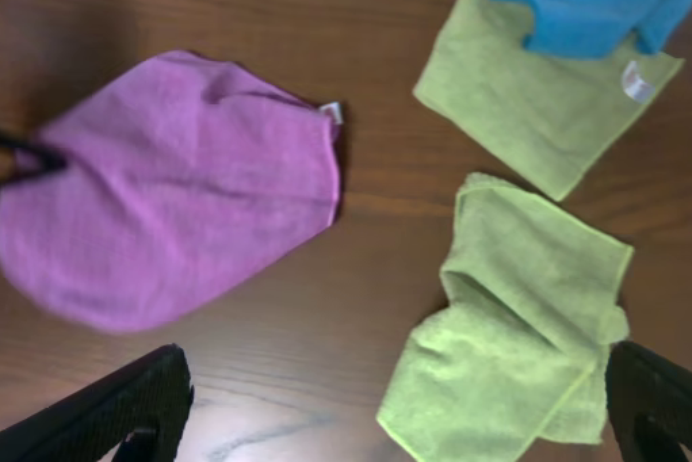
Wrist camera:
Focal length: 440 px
(1) Please determine whether the blue cloth @ <589, 7> exceeds 300 mm in straight-line distance from the gripper's fingertips.
A: No
B: Yes
Solution: B
(2) If the robot picked up the small white tag @ <637, 88> and carried it over to the blue cloth @ <589, 7>, would it move up or down in the image?
A: down
B: up
Solution: B
(3) is the small white tag @ <637, 88> on the left or right of the robot's hand in this shot?
A: right
B: left
Solution: A
